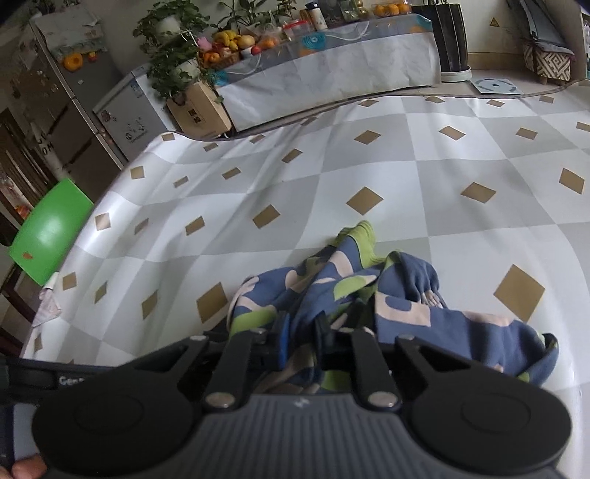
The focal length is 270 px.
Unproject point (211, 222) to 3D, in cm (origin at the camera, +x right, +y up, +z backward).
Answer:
(-17.6, 6.4, -51.9)

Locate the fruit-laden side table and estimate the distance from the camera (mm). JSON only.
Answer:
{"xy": [332, 70], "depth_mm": 1199}

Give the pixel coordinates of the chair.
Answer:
(48, 232)

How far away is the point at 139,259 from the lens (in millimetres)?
503

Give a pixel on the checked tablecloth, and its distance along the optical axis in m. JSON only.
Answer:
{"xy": [332, 166], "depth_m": 0.481}

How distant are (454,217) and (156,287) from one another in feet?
1.572

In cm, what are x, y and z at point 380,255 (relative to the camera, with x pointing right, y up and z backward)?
(8.8, 0.0, -29.8)

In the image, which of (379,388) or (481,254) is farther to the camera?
(481,254)

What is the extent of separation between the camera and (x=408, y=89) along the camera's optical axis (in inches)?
46.85

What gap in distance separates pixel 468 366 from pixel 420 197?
337 millimetres

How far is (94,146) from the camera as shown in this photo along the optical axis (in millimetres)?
1482

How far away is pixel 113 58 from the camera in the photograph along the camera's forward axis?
139.2cm

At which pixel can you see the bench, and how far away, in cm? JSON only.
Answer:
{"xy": [405, 177], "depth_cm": 39.6}

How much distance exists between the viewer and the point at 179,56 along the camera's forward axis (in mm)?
1151

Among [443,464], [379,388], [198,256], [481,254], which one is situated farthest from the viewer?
[198,256]

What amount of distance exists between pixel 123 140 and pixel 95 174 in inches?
17.39

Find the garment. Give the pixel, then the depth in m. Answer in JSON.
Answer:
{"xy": [368, 295], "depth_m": 0.179}

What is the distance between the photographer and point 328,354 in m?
0.097

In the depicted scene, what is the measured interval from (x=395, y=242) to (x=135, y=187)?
727mm

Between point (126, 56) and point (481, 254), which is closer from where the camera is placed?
point (481, 254)

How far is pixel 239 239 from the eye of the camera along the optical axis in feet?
1.440

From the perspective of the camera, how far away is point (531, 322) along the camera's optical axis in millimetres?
170
